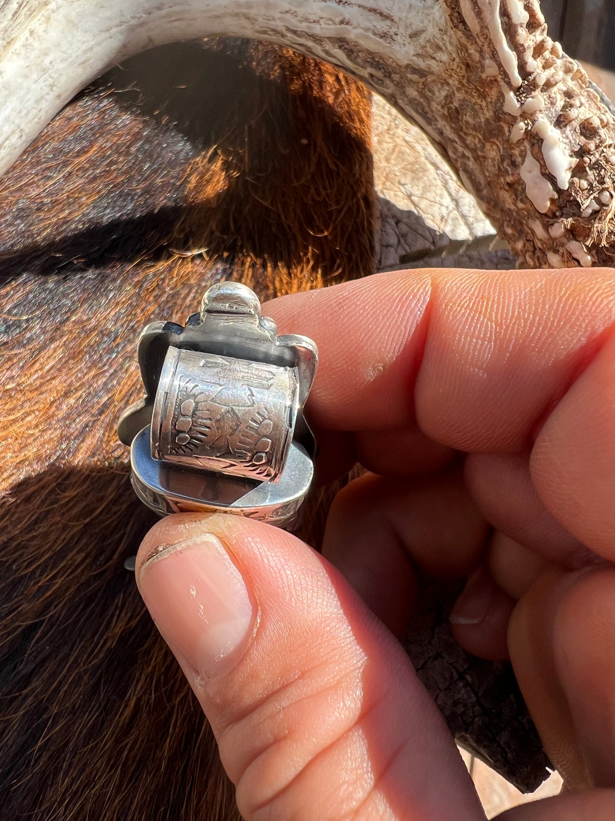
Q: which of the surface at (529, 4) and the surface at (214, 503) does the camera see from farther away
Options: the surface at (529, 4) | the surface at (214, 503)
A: the surface at (529, 4)
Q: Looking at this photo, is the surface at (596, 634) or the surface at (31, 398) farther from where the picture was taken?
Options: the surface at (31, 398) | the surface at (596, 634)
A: the surface at (31, 398)
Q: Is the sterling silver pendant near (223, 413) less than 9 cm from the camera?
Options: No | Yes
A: No
